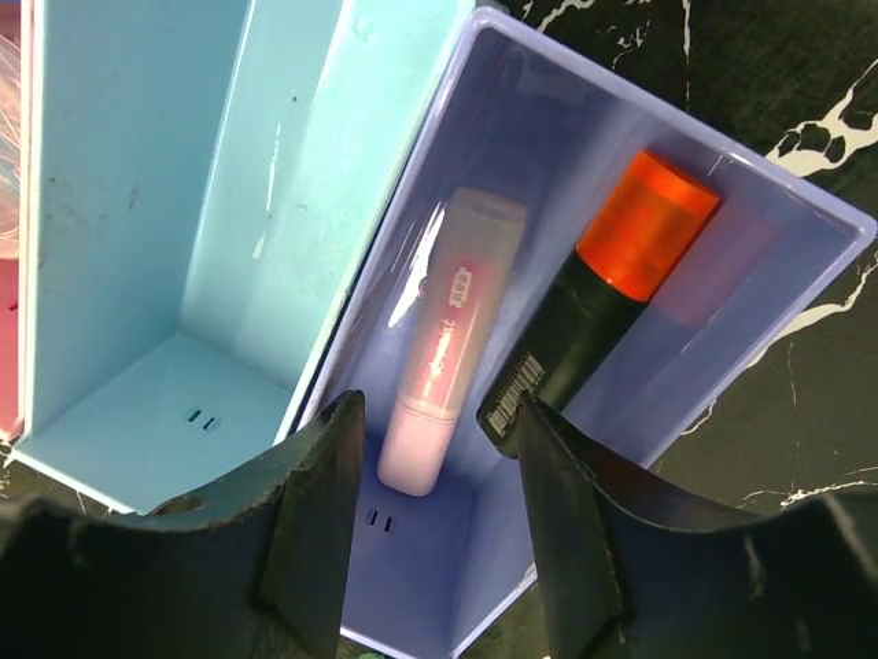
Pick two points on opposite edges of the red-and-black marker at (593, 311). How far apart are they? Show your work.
Physical size ≈ 2.5 cm
Edge pixels: (554, 283), (624, 334)
Apparent size = √((624 - 554)² + (334 - 283)²) = 87 px
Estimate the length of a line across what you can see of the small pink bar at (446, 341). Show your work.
Physical size ≈ 2.2 cm
Edge pixels: (416, 332), (480, 353)
Apparent size = √((480 - 416)² + (353 - 332)²) = 67 px
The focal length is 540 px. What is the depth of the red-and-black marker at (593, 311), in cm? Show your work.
Distance = focal length · physical size / apparent size = 540 · 2.5 / 87 = 15.5 cm
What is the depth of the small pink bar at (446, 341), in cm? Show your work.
Distance = focal length · physical size / apparent size = 540 · 2.2 / 67 = 17.7 cm
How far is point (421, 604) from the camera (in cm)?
17.9
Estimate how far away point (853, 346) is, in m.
0.165
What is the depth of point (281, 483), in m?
0.085
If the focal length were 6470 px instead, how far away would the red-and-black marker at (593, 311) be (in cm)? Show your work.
Distance = focal length · physical size / apparent size = 6470 · 2.5 / 87 = 185.9 cm
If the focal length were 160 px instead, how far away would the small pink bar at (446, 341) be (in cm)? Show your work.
Distance = focal length · physical size / apparent size = 160 · 2.2 / 67 = 5.3 cm
